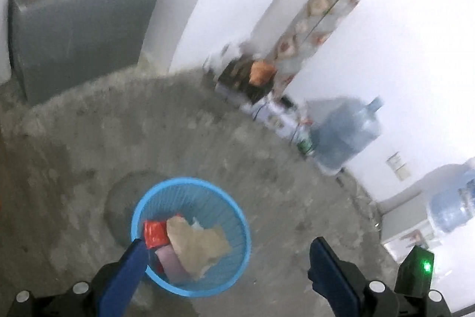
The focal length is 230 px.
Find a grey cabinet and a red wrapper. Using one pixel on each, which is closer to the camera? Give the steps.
Grey cabinet: at (78, 37), depth ≈ 54.0 cm
Red wrapper: at (155, 233), depth ≈ 49.0 cm
Depths: 49.0 < 54.0
Closer: red wrapper
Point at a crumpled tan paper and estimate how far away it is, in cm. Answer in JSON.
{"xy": [196, 242], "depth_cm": 51.8}
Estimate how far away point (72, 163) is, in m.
0.59
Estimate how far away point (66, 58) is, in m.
0.57
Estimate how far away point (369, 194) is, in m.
1.33
